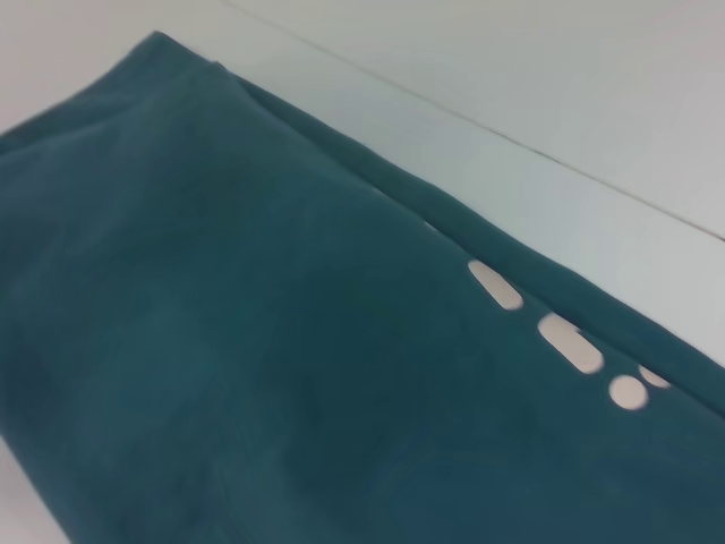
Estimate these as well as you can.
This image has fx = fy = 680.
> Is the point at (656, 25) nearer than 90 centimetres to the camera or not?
yes
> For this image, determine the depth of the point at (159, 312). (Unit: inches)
Around 13 inches.
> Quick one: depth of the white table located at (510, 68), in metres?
0.44 metres or so.
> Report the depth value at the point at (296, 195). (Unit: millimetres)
The depth is 379 millimetres.
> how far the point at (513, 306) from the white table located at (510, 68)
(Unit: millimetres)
Roughly 192 millimetres in a straight line.
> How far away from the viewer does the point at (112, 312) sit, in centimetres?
It's 34 centimetres away.
